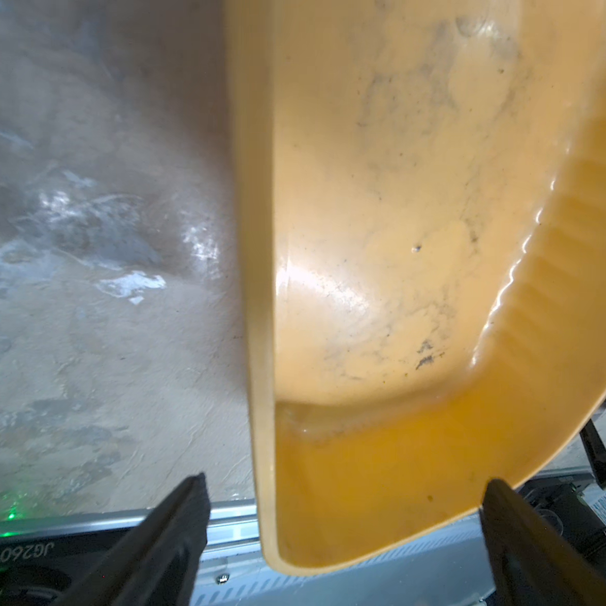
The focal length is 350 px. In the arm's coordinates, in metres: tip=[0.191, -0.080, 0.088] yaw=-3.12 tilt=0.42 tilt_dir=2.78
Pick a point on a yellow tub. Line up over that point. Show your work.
Yellow tub: at (504, 166)
Going straight down, the gripper lands at: (287, 328)
Error right in the picture ≈ 0.098 m
Error up in the picture ≈ 0.055 m
Picture right, in the arm's axes = (cos(yaw), sin(yaw)) = (cos(-3.12), sin(-3.12)) = (-1.000, -0.022)
Picture up, in the arm's axes = (-sin(yaw), cos(yaw)) = (0.022, -1.000)
Move = error right · picture right + error up · picture up = 0.098 · (-1.000, -0.022) + 0.055 · (0.022, -1.000) = (-0.097, -0.057) m
Target = tip + move = (0.191, -0.080) + (-0.097, -0.057) = (0.094, -0.137) m
Distance to move = √((-0.097)² + (-0.057)²) = 0.113 m
Lined up already (within 0.02 m)? 0.113 ≥ 0.02, so no
